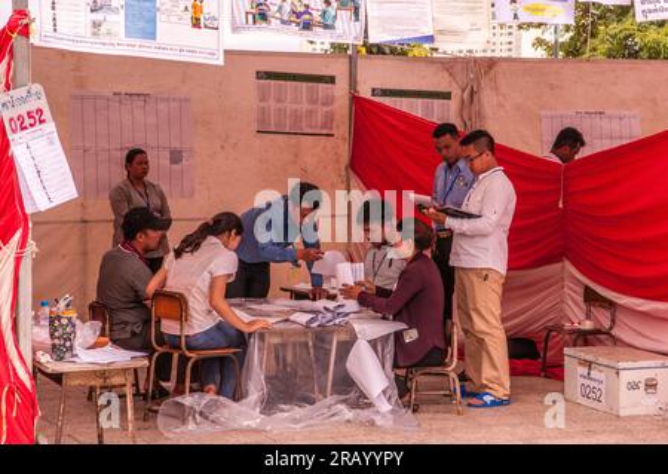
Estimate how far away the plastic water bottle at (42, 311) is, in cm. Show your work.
Endpoints: (43, 300), (40, 325)
Actual size ≈ 13.9 cm
Apparent size = sqrt((43 - 40)^2 + (325 - 300)^2) = 25 px
Focal length ≈ 1160 px
Distance = focal length * actual size / apparent size = 1160 * 13.9 / 25 = 645.0 cm
